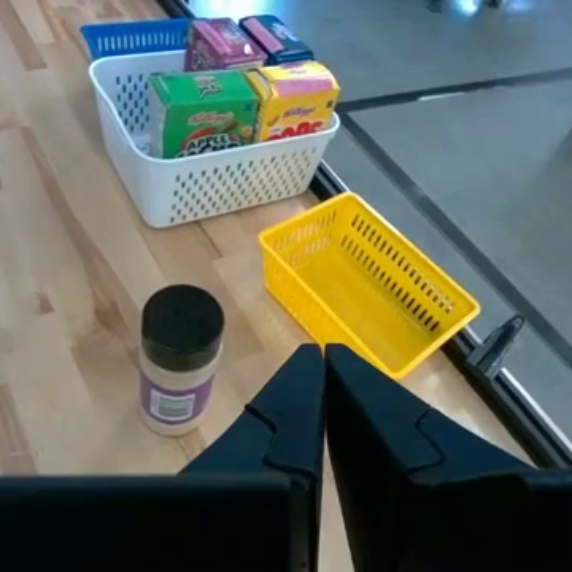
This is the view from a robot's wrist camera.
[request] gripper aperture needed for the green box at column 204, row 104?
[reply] I'd put it at 3.1 in.
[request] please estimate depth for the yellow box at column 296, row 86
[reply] Its depth is about 16.2 in.
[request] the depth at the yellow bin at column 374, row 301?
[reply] About 17.9 in.
